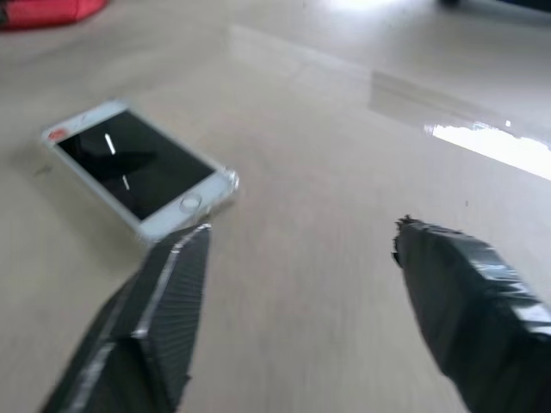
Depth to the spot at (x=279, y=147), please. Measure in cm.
19.6 centimeters
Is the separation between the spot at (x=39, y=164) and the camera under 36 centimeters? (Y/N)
Y
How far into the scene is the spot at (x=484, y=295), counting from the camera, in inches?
2.5 inches
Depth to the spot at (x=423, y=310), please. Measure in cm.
8.5 centimeters
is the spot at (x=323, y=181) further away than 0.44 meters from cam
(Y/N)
N
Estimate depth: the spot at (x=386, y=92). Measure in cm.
23.5 centimeters
